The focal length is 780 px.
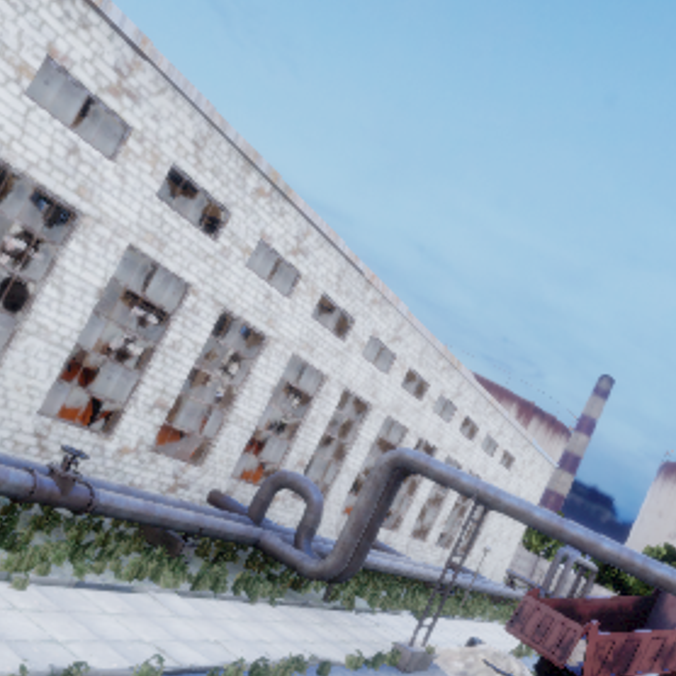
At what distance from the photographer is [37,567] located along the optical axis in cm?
1433

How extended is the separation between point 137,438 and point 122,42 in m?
11.2

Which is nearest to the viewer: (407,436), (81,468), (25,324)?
(25,324)

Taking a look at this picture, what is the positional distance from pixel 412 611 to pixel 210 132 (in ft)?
62.1

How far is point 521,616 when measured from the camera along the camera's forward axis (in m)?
25.3

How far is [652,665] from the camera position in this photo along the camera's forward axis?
79.6ft

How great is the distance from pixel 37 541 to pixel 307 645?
6.47 meters

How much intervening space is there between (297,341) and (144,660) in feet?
56.8

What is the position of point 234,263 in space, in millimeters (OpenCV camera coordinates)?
(-3172, -2264, 25094)

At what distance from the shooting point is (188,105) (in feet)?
71.3

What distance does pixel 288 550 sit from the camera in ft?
73.8

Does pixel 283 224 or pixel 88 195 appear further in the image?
pixel 283 224

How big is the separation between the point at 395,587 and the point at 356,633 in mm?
11110

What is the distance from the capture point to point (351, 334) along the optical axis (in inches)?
1254

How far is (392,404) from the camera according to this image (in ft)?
120

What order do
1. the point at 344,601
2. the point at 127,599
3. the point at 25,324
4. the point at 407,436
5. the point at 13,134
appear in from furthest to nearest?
the point at 407,436, the point at 344,601, the point at 25,324, the point at 13,134, the point at 127,599

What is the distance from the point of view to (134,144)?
20774 mm

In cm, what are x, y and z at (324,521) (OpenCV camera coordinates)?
(-49, 843, 3503)

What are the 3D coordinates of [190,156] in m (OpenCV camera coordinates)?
(-4.01, -4.98, 22.36)

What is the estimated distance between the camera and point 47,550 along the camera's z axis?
15.1 meters

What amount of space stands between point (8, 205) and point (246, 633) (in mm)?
27723

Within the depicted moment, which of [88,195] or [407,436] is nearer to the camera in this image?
[88,195]

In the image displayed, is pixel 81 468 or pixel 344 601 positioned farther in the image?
pixel 344 601
